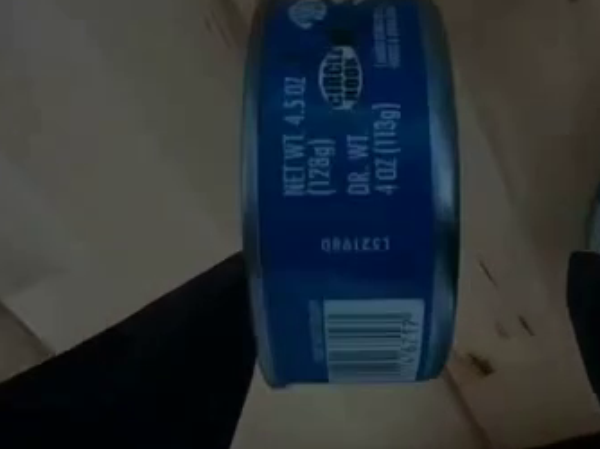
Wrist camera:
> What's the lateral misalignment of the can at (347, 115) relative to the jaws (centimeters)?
1.2 cm left
